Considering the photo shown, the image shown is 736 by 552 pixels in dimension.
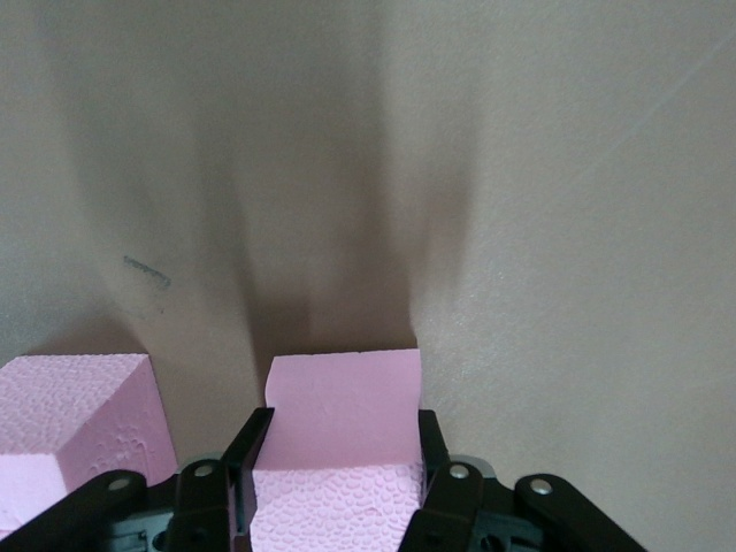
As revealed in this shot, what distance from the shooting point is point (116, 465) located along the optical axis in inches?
6.60

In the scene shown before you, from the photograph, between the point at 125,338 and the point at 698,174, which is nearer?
the point at 698,174

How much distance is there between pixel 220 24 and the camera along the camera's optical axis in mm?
144

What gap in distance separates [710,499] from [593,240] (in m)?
0.148

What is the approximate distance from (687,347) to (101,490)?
20.9 centimetres

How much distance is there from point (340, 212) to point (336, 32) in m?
0.059

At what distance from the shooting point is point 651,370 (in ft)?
0.607

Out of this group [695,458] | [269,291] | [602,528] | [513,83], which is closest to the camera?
[602,528]

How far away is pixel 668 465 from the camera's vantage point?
0.203 meters

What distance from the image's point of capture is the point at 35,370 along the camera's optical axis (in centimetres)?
18.2

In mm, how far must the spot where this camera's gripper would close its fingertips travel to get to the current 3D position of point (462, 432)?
63

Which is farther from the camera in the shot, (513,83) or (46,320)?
(46,320)

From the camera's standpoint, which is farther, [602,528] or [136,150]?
[136,150]

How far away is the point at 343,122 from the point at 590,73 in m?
0.083

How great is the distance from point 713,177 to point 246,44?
0.551ft

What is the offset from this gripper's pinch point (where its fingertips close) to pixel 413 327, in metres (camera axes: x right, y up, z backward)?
(0.027, 0.043, -0.017)

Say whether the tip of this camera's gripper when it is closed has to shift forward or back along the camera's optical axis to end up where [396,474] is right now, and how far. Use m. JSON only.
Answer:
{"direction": "back", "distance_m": 0.036}

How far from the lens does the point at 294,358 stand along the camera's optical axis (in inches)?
7.21

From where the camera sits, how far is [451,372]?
189 mm

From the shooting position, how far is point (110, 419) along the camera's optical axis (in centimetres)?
16.4

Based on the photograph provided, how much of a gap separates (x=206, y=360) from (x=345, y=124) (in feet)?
0.372

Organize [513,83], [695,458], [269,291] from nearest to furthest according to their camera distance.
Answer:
1. [513,83]
2. [269,291]
3. [695,458]

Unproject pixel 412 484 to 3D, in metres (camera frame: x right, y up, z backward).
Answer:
(0.012, -0.059, -0.129)

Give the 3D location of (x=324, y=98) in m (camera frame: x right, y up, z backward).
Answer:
(-0.016, 0.062, -0.151)

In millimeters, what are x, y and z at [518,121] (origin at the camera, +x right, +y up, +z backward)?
(50, 55, -152)

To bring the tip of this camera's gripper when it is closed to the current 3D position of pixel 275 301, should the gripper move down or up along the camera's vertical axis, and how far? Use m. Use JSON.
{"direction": "up", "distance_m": 0.054}

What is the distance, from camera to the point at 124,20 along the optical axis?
0.472ft
